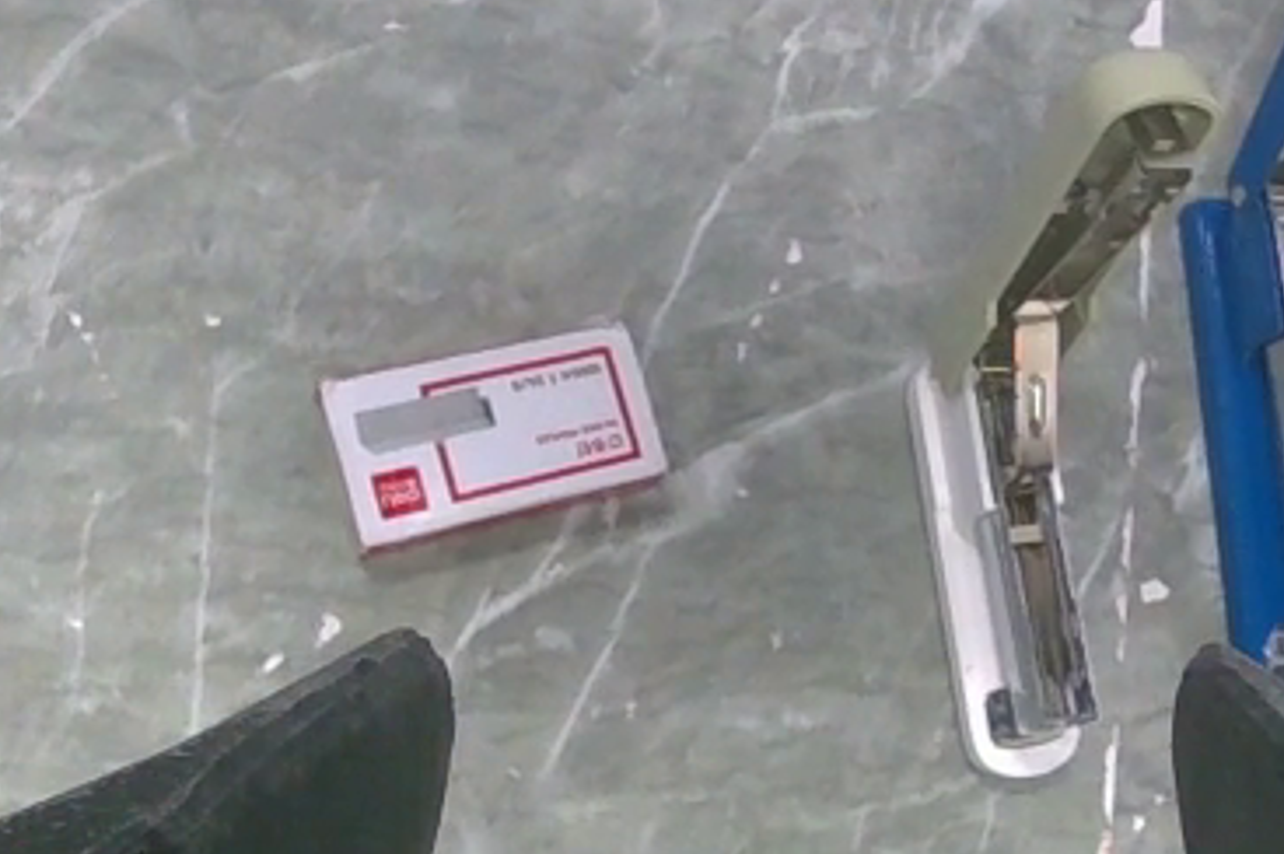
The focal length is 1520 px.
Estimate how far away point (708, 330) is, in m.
0.370
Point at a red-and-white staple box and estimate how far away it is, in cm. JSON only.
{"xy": [495, 435], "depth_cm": 32.9}
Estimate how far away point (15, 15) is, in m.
0.326
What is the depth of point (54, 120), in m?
0.325
